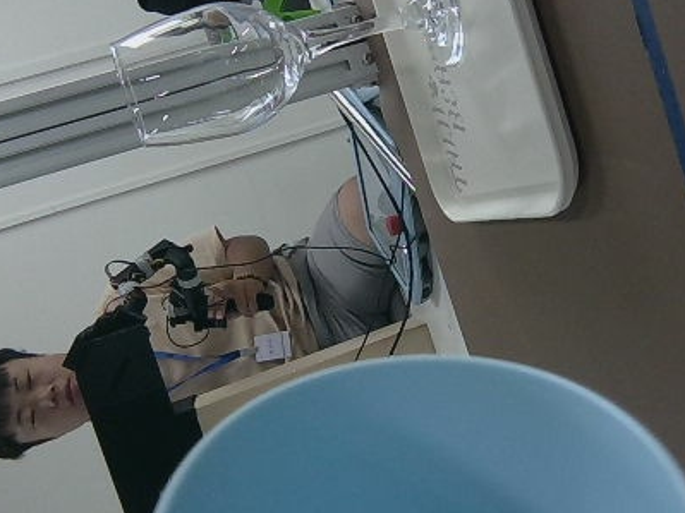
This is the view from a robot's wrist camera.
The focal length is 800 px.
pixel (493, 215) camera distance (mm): 480
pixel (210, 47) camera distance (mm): 442
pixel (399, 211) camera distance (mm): 1072
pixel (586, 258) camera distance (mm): 410
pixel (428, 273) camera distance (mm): 1135
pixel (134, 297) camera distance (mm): 1273
